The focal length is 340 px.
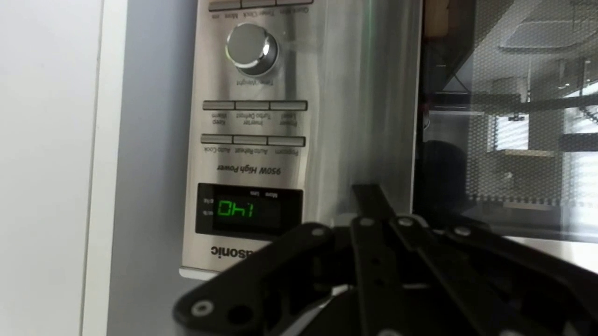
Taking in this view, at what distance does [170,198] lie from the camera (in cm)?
26.3

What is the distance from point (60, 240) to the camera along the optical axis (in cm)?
22.7

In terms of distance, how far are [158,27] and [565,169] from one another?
0.854 ft

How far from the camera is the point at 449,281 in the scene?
3.49 inches

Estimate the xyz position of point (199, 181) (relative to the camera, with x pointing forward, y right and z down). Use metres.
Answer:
(0.211, -0.063, 0.008)

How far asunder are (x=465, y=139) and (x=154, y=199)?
8.16 inches

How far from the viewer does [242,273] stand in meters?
0.098

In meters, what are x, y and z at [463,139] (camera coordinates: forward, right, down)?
(0.185, 0.087, -0.016)

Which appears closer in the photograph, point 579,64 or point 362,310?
point 362,310

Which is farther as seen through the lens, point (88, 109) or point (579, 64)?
point (88, 109)

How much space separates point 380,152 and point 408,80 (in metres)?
0.039

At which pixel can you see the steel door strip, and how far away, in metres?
(369, 116), 0.174 metres

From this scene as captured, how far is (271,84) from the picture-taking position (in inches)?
7.86

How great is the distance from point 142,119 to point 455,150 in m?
0.197

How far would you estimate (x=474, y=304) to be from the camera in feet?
0.255

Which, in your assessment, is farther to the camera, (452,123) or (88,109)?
(88,109)

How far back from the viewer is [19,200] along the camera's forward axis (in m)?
0.236

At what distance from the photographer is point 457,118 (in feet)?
0.609
